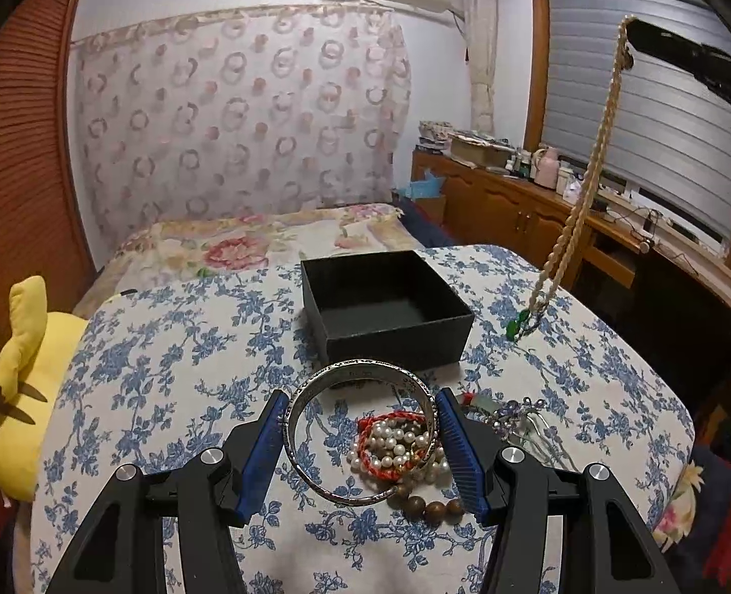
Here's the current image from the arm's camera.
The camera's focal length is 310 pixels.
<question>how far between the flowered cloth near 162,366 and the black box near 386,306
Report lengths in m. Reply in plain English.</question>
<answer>Straight-line distance, the flowered cloth near 162,366 to the black box near 386,306: 0.249 meters.</answer>
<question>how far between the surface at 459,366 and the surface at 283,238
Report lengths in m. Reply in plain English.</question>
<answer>Straight-line distance, the surface at 459,366 to the surface at 283,238: 1.056 meters.</answer>
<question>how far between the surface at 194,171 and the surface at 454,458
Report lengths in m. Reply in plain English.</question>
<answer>Straight-line distance, the surface at 194,171 to the surface at 454,458: 2.146 meters.</answer>
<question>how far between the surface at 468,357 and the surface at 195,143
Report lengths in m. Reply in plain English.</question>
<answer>Straight-line distance, the surface at 468,357 to the surface at 195,143: 2.053 meters.</answer>
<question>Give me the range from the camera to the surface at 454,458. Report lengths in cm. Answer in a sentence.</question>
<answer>The distance between the lens and the surface at 454,458 is 8.9 centimeters.</answer>
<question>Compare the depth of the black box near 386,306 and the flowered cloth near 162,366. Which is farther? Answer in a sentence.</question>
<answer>Of the black box near 386,306 and the flowered cloth near 162,366, the one with the larger depth is the black box.</answer>
